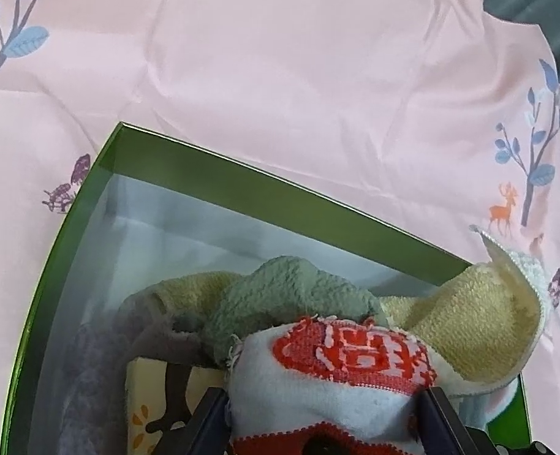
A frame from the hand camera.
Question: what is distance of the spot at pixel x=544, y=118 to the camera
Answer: Close to 39.9 cm.

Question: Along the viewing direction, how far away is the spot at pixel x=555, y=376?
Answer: The camera is 34.8 cm from the spot at pixel x=555, y=376.

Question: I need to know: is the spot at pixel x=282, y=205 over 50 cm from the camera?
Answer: No

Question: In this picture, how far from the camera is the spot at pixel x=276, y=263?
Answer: I'd estimate 14.7 cm.

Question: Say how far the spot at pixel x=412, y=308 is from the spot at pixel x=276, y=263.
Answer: I'd say 8.7 cm.

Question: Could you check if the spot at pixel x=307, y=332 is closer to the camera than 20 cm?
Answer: Yes

